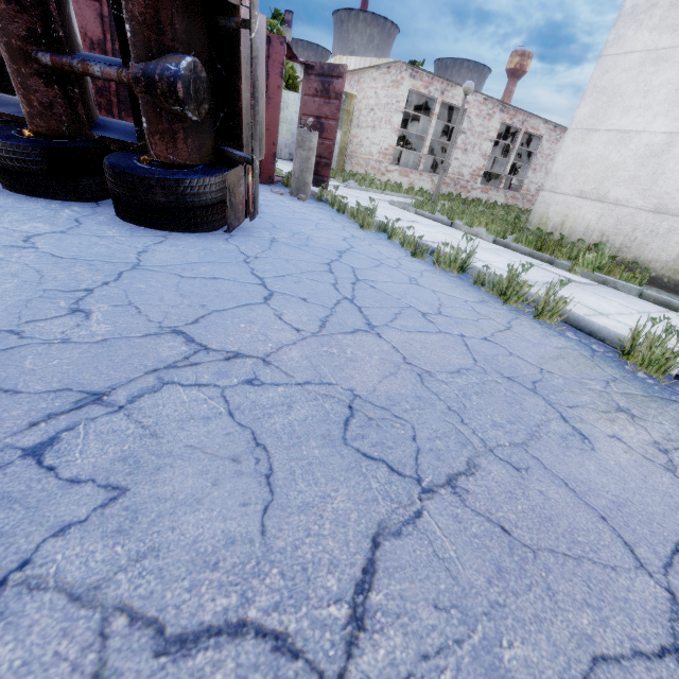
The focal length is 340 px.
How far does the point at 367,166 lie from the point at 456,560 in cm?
1877

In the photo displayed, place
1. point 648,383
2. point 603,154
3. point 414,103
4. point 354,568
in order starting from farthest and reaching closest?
point 414,103, point 603,154, point 648,383, point 354,568

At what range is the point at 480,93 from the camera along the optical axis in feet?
55.2

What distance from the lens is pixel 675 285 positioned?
6410 millimetres

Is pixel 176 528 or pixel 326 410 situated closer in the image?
pixel 176 528

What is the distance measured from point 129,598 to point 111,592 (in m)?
0.05

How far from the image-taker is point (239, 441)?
4.52 ft

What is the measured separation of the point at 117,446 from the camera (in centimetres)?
125

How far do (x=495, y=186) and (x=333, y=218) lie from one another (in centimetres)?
1841

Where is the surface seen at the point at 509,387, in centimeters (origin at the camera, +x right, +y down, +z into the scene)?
(109, 31, 218)

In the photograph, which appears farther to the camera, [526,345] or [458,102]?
[458,102]

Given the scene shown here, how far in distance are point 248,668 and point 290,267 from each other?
305 cm

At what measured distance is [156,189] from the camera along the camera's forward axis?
3438 mm

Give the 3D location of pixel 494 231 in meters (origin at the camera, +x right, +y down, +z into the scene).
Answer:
(4.11, -2.85, 8.98)

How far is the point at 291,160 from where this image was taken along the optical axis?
25.0 meters

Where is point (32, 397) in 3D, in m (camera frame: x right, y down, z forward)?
(-1.24, 0.23, 1.38)

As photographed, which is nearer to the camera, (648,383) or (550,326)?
(648,383)

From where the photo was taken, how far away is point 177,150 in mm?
3668

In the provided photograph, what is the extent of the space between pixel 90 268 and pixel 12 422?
1.65 metres

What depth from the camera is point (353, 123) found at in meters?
18.2

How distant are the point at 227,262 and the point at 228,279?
0.45 m

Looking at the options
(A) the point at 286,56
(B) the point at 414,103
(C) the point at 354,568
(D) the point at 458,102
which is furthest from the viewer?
(B) the point at 414,103

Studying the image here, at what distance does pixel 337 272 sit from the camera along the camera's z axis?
3.62 meters
